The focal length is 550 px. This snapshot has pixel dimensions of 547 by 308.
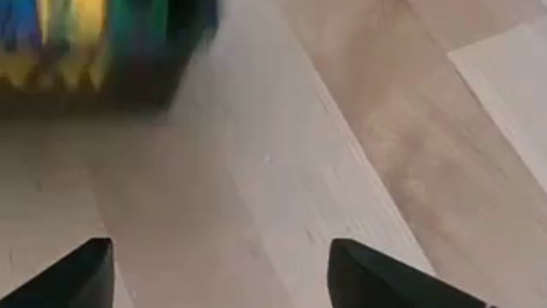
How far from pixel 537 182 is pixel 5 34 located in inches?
7.00

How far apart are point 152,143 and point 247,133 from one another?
0.114 feet

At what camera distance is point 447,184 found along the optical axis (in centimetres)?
20.1

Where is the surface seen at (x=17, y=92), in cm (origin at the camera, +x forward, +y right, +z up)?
(15.3, -7.5, 1.8)

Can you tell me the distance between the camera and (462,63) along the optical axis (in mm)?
224

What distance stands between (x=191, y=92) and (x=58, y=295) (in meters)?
0.141

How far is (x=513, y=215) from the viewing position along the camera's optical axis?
198 mm

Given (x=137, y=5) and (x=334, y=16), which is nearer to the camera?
(x=137, y=5)

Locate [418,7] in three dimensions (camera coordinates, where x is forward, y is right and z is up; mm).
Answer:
(234, 56, 58)

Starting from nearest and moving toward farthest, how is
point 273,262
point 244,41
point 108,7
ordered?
point 108,7 → point 273,262 → point 244,41

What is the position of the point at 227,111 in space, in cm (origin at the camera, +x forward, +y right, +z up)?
(20.6, -1.8, 1.6)

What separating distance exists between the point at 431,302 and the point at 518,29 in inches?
7.14

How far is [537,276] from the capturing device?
0.622 feet

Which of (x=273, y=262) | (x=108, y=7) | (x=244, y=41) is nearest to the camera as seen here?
(x=108, y=7)

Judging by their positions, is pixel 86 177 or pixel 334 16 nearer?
pixel 86 177

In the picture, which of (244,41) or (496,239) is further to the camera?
(244,41)

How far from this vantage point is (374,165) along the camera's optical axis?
20.1 centimetres

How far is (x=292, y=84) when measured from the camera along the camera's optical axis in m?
0.213

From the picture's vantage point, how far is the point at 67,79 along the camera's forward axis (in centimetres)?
15.2

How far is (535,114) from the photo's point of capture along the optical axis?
0.216m

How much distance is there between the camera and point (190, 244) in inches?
7.16

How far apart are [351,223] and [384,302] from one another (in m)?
0.103
